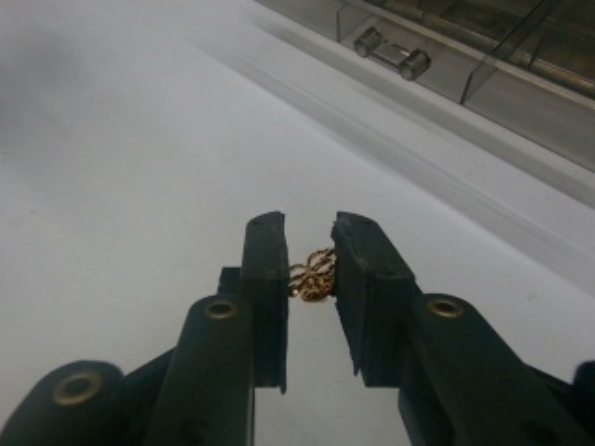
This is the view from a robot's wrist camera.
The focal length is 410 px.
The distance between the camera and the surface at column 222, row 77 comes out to 25.1 cm.
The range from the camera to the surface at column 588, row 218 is 18.6 cm.
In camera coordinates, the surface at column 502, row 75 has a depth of 15.7 cm.
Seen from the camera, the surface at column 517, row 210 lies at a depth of 19.0 cm.
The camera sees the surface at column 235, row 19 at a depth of 28.1 cm.
